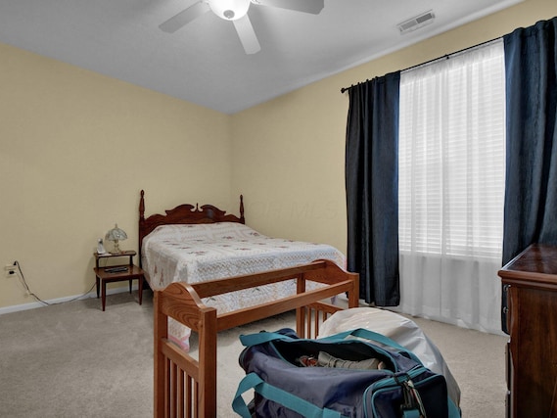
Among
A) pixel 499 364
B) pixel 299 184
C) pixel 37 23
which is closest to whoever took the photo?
pixel 499 364

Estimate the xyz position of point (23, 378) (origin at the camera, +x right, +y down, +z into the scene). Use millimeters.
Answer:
(-1549, 1030, 1846)

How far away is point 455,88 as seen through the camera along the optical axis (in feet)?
8.99

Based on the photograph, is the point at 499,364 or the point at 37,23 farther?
the point at 37,23

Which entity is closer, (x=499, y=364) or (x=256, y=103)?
(x=499, y=364)

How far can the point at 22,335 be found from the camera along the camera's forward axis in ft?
8.17

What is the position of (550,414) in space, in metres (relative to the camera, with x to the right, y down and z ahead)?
(0.77, 0.58, 0.88)

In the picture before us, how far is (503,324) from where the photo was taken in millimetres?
2367

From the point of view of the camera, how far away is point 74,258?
3.49 meters

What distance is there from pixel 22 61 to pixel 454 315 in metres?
4.91

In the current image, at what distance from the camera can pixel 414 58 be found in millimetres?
2995

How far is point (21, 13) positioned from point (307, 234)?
3.53 metres

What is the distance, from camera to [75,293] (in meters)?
3.48

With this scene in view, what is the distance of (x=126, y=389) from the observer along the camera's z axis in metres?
1.75

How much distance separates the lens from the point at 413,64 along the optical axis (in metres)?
3.00

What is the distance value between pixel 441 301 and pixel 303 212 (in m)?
1.85

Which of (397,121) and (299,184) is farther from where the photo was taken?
(299,184)

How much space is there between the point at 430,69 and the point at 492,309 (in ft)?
7.20

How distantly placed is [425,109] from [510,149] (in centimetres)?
84

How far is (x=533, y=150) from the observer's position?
7.47 feet

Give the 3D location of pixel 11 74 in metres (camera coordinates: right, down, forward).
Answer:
(-2.72, -1.36, 3.08)

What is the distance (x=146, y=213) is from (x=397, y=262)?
10.4ft

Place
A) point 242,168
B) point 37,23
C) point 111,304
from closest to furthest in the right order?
1. point 37,23
2. point 111,304
3. point 242,168
